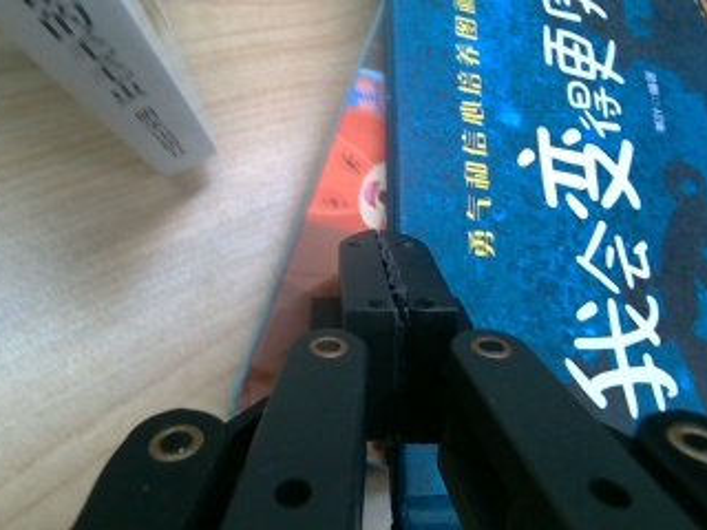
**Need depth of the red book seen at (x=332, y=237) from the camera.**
Looks like 11.5 cm.

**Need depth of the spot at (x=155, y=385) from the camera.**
Looks like 11.2 cm.

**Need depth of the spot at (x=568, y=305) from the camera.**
Looks like 11.1 cm.

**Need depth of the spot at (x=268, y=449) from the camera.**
Looks like 5.4 cm.

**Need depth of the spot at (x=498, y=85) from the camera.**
Looks like 13.0 cm.

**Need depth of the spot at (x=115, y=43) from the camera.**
Looks like 7.1 cm.

